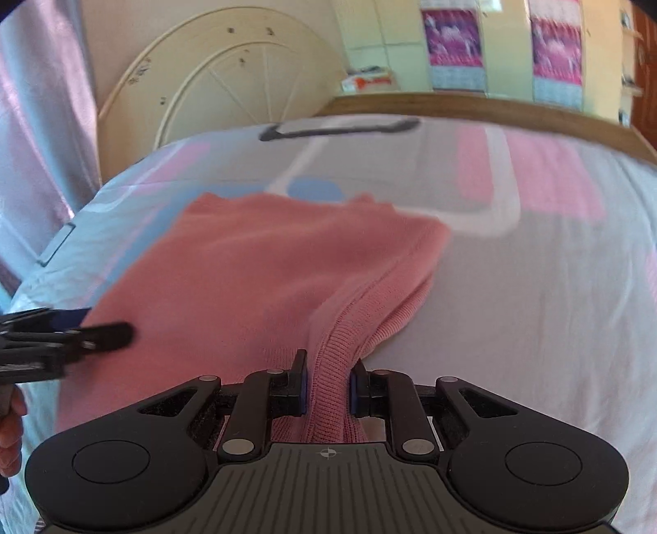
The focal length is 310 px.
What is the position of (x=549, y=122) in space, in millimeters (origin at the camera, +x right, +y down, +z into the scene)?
(1026, -769, 1014)

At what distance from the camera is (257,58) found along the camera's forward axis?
1.03 meters

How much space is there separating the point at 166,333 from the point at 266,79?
137.3 cm

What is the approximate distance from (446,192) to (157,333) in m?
0.23

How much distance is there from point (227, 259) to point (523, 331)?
0.17m

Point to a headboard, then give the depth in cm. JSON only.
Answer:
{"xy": [213, 82], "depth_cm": 88.3}

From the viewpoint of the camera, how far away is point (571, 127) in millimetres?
956

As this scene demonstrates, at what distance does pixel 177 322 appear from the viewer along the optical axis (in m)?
0.15

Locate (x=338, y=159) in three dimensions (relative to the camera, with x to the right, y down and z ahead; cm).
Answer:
(0.7, -12.8, 29.5)

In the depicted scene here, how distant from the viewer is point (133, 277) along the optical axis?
0.17 meters

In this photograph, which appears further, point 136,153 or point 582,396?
point 136,153

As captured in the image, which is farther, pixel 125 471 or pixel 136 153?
pixel 136 153

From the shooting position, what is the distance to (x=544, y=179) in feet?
0.68

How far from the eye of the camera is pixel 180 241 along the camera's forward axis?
19.3cm

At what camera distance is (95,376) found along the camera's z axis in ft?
0.45

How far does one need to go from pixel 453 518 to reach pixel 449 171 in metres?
0.26

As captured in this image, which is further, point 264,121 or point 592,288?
point 264,121

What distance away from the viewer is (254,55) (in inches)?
39.97
